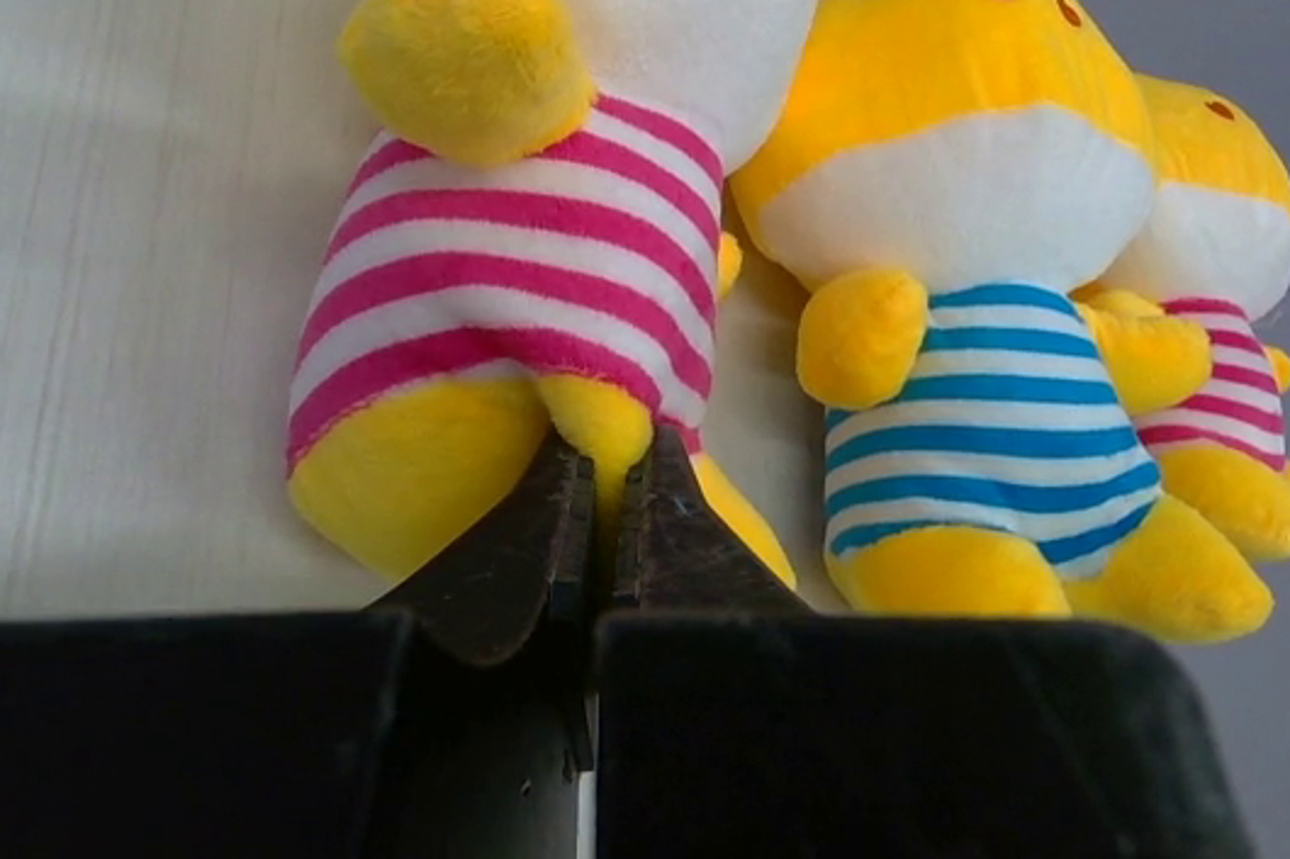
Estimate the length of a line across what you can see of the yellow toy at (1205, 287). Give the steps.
Actual span ≈ 16.0 cm
Opposite edges: (1162, 82), (1262, 558)
Apparent span = √((1262 - 1162)² + (558 - 82)²) = 486 px
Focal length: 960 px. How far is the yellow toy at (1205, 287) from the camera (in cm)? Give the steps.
Depth = focal length × actual span / apparent span = 960 × 16.0 / 486 = 31.6 cm
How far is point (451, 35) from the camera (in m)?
0.122
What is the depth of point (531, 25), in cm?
12.6
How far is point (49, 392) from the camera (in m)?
0.147
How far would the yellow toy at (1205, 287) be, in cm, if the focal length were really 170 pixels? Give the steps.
Depth = focal length × actual span / apparent span = 170 × 16.0 / 486 = 5.6 cm
